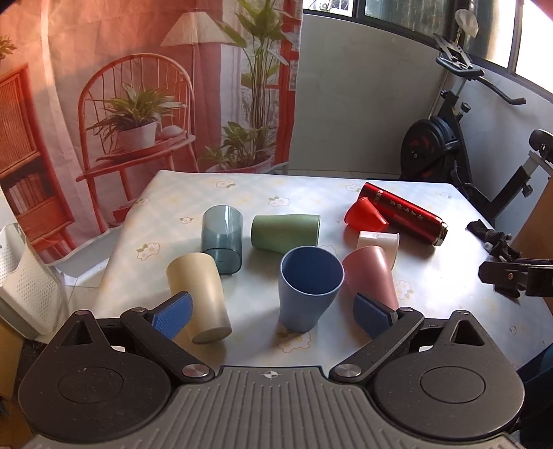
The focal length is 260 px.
| the spot at pixel column 57, row 230 depth estimate | 27 in |
| the spot at pixel column 324, row 141 depth estimate | 59 in |
| the spot at pixel column 419, row 100 depth estimate | 51 in |
